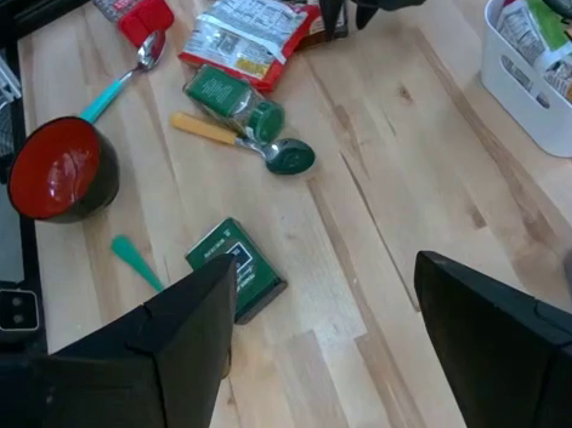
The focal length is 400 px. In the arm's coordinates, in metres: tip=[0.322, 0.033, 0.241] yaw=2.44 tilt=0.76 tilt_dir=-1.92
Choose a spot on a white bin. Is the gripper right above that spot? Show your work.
White bin: pixel (567, 132)
Going straight down, the gripper lands at: (400, 324)
Offset right in the picture: about 0.140 m
Offset up in the picture: about 0.137 m
Picture right, in the arm's axes = (cos(yaw), sin(yaw)) = (cos(2.44), sin(2.44)) = (-0.764, 0.645)
Picture up, in the arm's axes = (-sin(yaw), cos(yaw)) = (-0.645, -0.764)
Move = offset right * picture right + offset up * picture up = 0.140 * (-0.764, 0.645) + 0.137 * (-0.645, -0.764) = (-0.195, -0.014) m
New position = tip + move = (0.322, 0.033) + (-0.195, -0.014) = (0.127, 0.019) m
Length of the move = sqrt((-0.195)^2 + (-0.014)^2) = 0.196 m
Lined up (within 0.02 m)? 0.196 >= 0.02, so no
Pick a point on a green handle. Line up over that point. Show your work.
Green handle: pixel (122, 246)
Going straight down, the gripper lands at: (400, 324)
Offset right in the picture: about -0.282 m
Offset up in the picture: about 0.083 m
Picture right, in the arm's axes = (cos(yaw), sin(yaw)) = (cos(2.44), sin(2.44)) = (-0.764, 0.645)
Picture up, in the arm's axes = (-sin(yaw), cos(yaw)) = (-0.645, -0.764)
Move = offset right * picture right + offset up * picture up = -0.282 * (-0.764, 0.645) + 0.083 * (-0.645, -0.764) = (0.162, -0.245) m
New position = tip + move = (0.322, 0.033) + (0.162, -0.245) = (0.484, -0.212) m
Length of the move = sqrt(0.162^2 + (-0.245)^2) = 0.294 m
Lined up before moving (within 0.02 m)? 0.294 >= 0.02, so no
